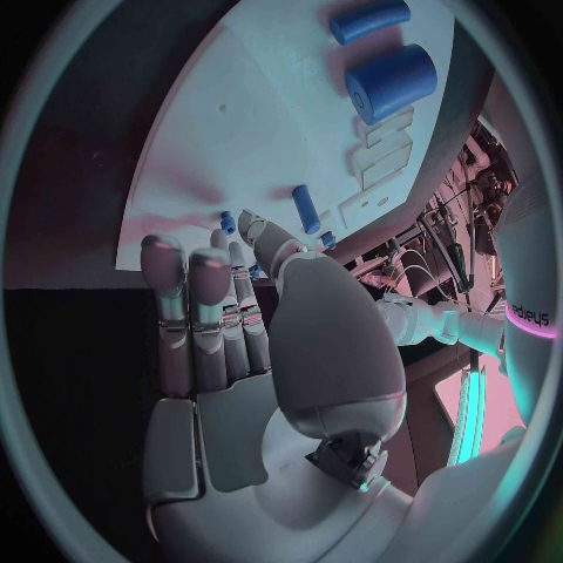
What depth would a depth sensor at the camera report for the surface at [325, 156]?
The surface at [325, 156] sits about 132 mm away.

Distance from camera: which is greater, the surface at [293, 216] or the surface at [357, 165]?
That would be the surface at [293, 216].

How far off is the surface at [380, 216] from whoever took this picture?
327 mm from the camera.

